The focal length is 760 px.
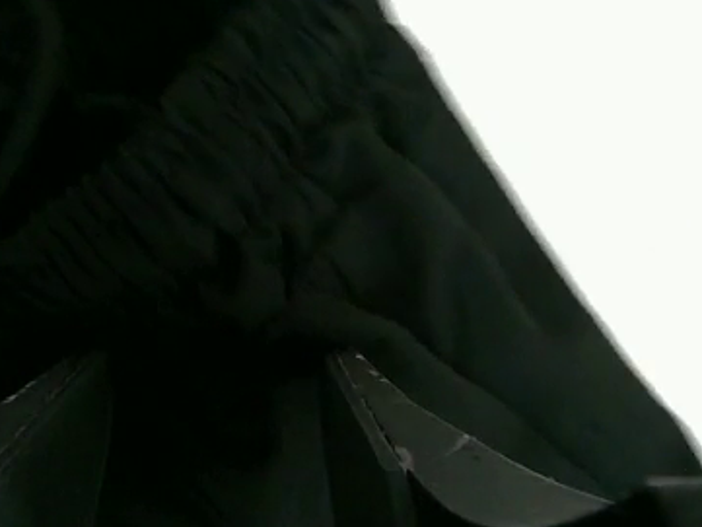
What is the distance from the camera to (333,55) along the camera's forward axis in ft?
0.525

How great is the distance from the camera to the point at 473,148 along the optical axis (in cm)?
21.6

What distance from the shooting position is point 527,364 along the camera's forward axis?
212 mm

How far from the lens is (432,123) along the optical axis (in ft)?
0.668

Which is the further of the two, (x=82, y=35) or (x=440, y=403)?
(x=440, y=403)

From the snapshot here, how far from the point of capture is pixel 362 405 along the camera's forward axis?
109 millimetres

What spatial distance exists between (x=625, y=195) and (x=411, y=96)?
0.144 metres

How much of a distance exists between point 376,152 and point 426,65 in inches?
1.46

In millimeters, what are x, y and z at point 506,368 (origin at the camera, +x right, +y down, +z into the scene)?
(40, 28, 207)

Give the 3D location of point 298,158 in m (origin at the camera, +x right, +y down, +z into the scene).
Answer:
(-0.011, -0.022, 0.158)

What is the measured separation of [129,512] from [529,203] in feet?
0.578

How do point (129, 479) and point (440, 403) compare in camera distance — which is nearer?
point (129, 479)

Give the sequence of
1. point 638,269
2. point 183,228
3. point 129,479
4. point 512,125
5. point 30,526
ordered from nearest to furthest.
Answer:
1. point 30,526
2. point 183,228
3. point 129,479
4. point 512,125
5. point 638,269

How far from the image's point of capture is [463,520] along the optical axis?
64 millimetres

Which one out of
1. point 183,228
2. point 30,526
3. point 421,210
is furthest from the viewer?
point 421,210

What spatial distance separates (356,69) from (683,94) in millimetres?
210

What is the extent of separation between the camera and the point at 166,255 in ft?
0.445

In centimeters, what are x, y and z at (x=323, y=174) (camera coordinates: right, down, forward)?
(-0.6, -1.9, 16.5)

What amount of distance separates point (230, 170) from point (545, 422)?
12.1cm

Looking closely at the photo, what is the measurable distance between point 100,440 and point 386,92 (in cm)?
10.7

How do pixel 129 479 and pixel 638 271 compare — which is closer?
pixel 129 479

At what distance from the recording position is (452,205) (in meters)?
0.198

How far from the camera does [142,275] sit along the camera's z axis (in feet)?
0.441
